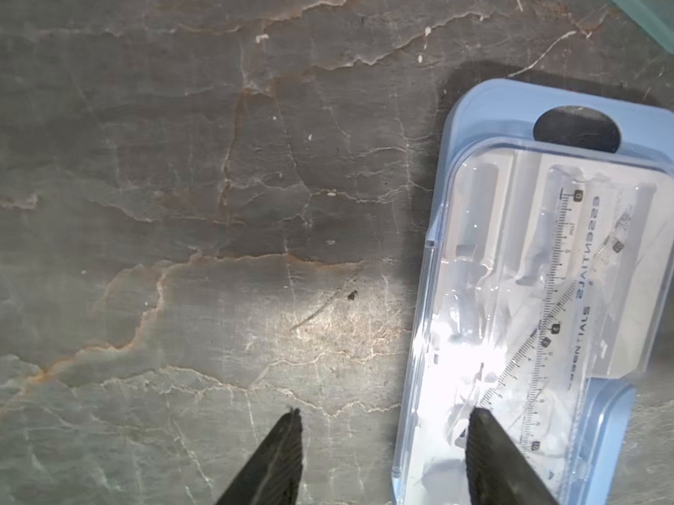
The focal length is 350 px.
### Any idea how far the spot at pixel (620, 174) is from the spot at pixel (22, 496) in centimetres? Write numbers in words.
twenty-eight centimetres

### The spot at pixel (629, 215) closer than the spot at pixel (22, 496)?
yes

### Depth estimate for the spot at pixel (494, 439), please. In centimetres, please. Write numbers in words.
eight centimetres

